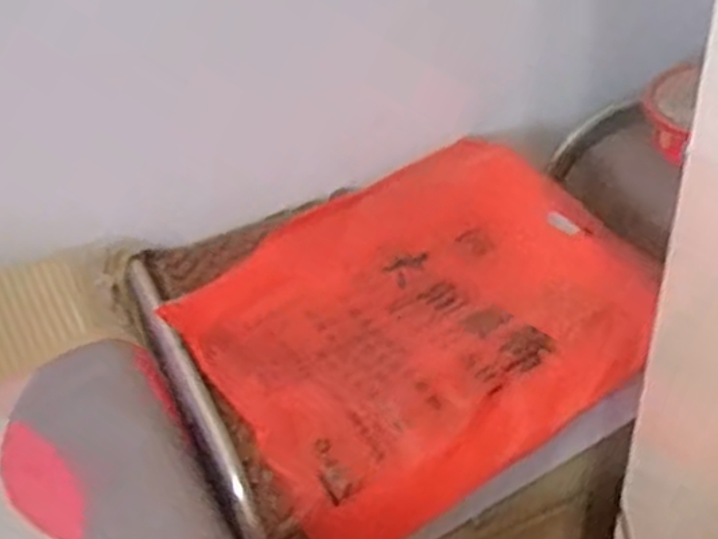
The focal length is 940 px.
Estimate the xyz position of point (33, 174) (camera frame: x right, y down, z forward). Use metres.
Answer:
(-0.323, -0.094, 0.939)

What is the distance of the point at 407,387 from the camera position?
0.908 meters

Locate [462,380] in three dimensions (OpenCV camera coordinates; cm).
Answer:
(10.1, 10.8, 91.3)

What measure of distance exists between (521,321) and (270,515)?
31.3 cm

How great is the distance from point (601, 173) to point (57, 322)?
733 millimetres

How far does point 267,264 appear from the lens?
1064 mm

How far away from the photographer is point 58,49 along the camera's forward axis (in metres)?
0.807

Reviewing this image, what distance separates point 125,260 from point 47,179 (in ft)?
0.439

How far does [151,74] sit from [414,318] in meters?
0.367

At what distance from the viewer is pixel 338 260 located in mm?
1057

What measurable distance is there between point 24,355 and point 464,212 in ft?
1.720

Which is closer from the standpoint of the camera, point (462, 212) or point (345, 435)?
point (345, 435)

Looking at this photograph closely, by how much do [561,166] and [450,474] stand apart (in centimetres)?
54.6

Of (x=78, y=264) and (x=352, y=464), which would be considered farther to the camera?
(x=78, y=264)

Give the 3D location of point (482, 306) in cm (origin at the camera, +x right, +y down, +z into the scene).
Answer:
(13.0, 3.9, 98.1)

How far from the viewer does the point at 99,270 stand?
1.039 meters

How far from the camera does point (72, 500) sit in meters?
0.780

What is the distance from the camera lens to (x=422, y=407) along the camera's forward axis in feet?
2.948

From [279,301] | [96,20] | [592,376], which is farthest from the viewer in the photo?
[279,301]

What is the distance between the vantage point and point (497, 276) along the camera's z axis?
101.1 centimetres

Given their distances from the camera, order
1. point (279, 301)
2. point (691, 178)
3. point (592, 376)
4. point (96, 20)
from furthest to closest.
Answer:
1. point (279, 301)
2. point (592, 376)
3. point (96, 20)
4. point (691, 178)

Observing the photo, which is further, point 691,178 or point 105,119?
point 105,119

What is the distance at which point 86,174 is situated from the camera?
3.293 ft
